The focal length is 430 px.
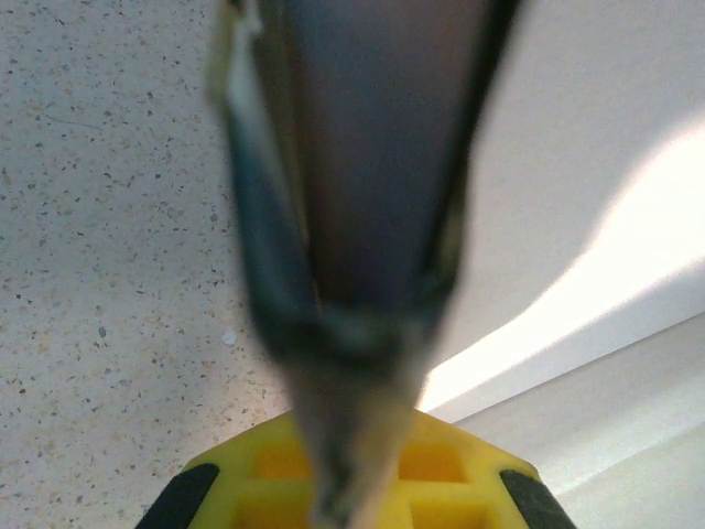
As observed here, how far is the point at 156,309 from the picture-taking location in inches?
9.09

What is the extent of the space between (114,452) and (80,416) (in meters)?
0.02

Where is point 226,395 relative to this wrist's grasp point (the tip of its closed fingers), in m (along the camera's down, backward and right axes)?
(0.038, -0.141, -0.070)

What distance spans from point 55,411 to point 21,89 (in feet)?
0.56

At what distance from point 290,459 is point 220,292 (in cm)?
18.7

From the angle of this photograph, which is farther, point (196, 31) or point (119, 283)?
point (196, 31)

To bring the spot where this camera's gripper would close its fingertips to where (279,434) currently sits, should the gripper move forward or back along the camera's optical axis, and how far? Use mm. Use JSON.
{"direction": "back", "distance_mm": 20}

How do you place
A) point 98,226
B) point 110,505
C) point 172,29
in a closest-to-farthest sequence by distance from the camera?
point 110,505 → point 98,226 → point 172,29

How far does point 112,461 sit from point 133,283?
0.291 feet

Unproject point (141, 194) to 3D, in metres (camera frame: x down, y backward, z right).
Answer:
(-0.039, -0.241, -0.119)

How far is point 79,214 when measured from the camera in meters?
0.23

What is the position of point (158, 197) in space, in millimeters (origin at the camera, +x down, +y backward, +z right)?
(-38, -245, -111)

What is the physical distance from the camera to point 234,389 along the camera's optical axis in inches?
9.30

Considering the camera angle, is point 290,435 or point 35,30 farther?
point 35,30

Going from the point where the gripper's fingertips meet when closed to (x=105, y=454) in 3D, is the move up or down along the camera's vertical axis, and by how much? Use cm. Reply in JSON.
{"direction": "down", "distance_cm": 5.9}

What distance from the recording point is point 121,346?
0.723 feet

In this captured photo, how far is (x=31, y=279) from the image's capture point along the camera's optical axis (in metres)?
0.21

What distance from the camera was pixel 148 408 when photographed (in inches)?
8.61

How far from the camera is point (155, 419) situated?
21.9cm

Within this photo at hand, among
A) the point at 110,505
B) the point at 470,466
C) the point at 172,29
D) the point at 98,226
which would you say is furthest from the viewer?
the point at 172,29

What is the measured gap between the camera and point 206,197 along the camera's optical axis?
0.26 metres

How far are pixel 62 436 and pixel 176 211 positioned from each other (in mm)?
127

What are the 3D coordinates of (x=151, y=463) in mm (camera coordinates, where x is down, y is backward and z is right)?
(100, -213, -101)

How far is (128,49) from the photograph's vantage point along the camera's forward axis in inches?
10.13

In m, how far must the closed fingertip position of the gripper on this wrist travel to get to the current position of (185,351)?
0.17

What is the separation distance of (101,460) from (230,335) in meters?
0.08

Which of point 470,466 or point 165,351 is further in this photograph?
point 165,351
